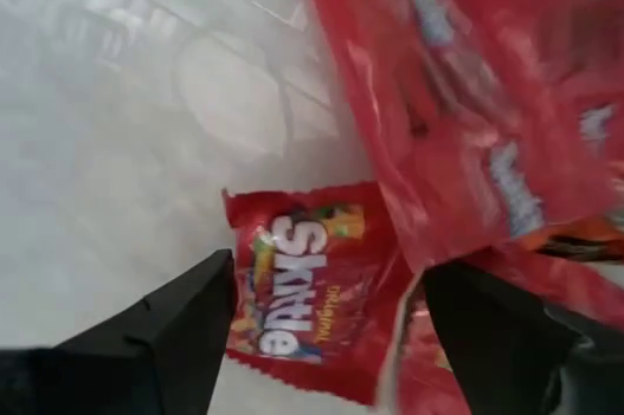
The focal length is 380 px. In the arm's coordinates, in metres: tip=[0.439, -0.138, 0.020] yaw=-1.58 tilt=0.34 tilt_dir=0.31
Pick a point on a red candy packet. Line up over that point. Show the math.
Red candy packet: at (323, 274)
Spot straight below the gripper: (338, 267)
Offset right in the picture ≈ -0.004 m
Offset up in the picture ≈ 0.000 m
Picture right, in the arm's axes = (cos(yaw), sin(yaw)) = (cos(-1.58), sin(-1.58)) = (-0.009, -1.000)
Picture up, in the arm's axes = (-sin(yaw), cos(yaw)) = (1.000, -0.009)
Move = offset right · picture right + offset up · picture up = -0.004 · (-0.009, -1.000) + 0.000 · (1.000, -0.009) = (0.000, 0.004) m
Target = tip + move = (0.439, -0.138) + (0.000, 0.004) = (0.439, -0.134) m
Length of the move = √(0.000² + 0.004²) = 0.004 m
Lined up before moving (within 0.02 m)? 0.004 < 0.02, so yes
